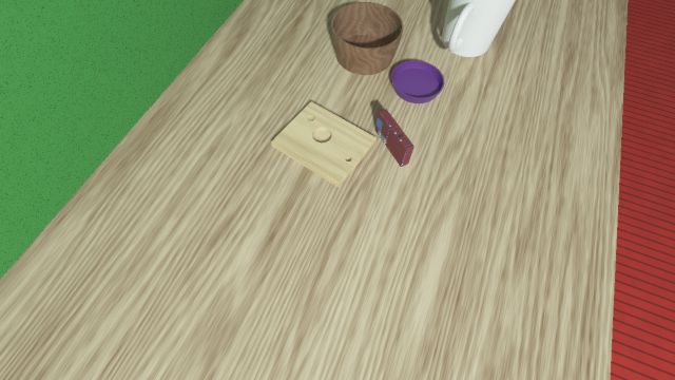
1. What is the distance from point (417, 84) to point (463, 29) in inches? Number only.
4.0
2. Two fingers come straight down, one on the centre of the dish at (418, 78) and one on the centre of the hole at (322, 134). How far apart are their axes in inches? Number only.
6.4
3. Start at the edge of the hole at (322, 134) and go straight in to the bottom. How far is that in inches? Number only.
0.3
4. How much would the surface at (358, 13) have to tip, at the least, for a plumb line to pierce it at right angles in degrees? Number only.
84
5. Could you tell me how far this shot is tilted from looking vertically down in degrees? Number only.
29
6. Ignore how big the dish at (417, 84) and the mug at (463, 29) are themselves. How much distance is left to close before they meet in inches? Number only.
1.1
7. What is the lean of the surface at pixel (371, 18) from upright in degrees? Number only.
8
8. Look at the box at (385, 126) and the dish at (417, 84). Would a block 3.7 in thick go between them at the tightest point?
no
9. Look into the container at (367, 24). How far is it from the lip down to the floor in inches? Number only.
1.9
